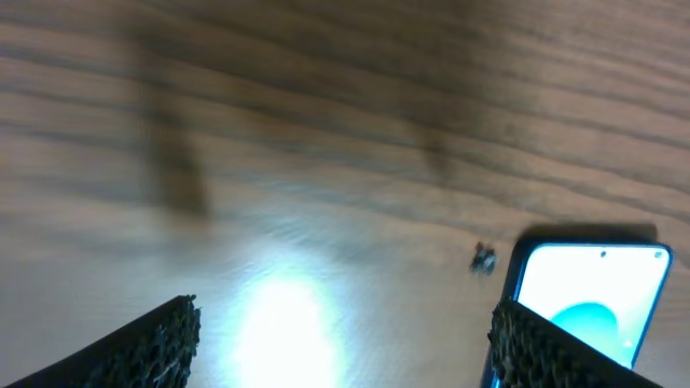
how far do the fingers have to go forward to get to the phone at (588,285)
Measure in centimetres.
Approx. 4.6 cm.
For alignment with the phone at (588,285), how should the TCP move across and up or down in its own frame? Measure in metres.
0.104 m to the right, 0.028 m down.
